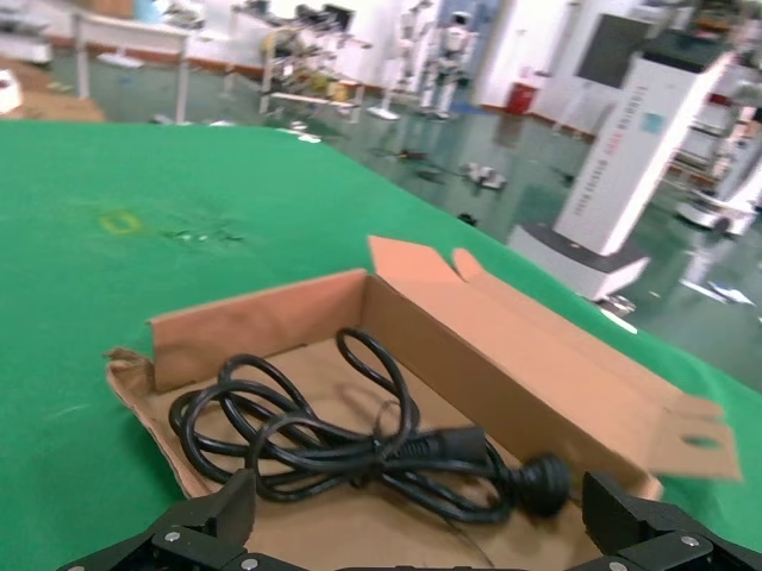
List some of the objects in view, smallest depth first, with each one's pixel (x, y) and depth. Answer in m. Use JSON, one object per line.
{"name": "black power cable", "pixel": [294, 455], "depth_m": 0.242}
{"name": "open cardboard box", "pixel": [468, 345], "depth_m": 0.336}
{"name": "white robot pillar", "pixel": [664, 88], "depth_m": 1.945}
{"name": "white humanoid robot", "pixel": [411, 31], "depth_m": 5.119}
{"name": "white humanoid robot", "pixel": [453, 45], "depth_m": 5.225}
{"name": "black monitor", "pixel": [606, 60], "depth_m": 5.692}
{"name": "red bin", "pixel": [520, 96], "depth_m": 6.077}

